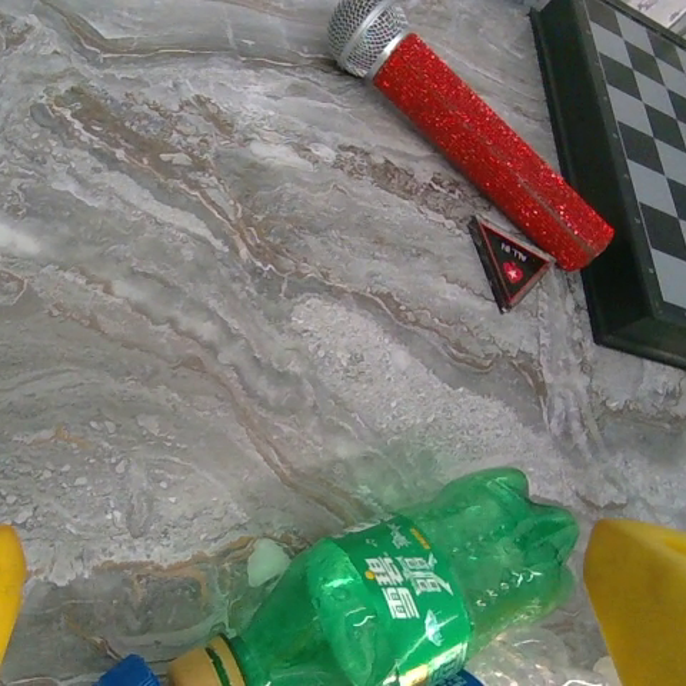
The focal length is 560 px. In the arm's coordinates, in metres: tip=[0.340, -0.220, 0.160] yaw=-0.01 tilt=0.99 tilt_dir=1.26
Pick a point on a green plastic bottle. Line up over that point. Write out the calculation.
Green plastic bottle: pixel (392, 600)
Where the gripper would land: (145, 598)
Offset right in the image ≈ 0.070 m
Offset up in the image ≈ -0.001 m
Image right, in the arm's axes = (cos(yaw), sin(yaw)) = (cos(-0.01), sin(-0.01)) = (1.000, -0.010)
Image up, in the arm's axes = (-sin(yaw), cos(yaw)) = (0.010, 1.000)
Move = offset right · image right + offset up · image up = 0.070 · (1.000, -0.010) + (-0.001) · (0.010, 1.000) = (0.070, -0.002) m
Goal = tip + move = (0.340, -0.220) + (0.070, -0.002) = (0.410, -0.222) m
Distance to move = √(0.070² + (-0.002)²) = 0.070 m
Lined up before the move (within 0.02 m)? 0.070 ≥ 0.02, so no
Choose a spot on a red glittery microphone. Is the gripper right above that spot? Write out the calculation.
Red glittery microphone: pixel (373, 43)
Where the gripper would land: (145, 598)
Offset right in the image ≈ 0.091 m
Offset up in the image ≈ 0.311 m
Image right, in the arm's axes = (cos(yaw), sin(yaw)) = (cos(-0.01), sin(-0.01)) = (1.000, -0.010)
Image up, in the arm's axes = (-sin(yaw), cos(yaw)) = (0.010, 1.000)
Move = offset right · image right + offset up · image up = 0.091 · (1.000, -0.010) + 0.311 · (0.010, 1.000) = (0.094, 0.310) m
Goal = tip + move = (0.340, -0.220) + (0.094, 0.310) = (0.434, 0.090) m
Distance to move = √(0.094² + 0.310²) = 0.324 m
Lined up (within 0.02 m)? 0.324 ≥ 0.02, so no
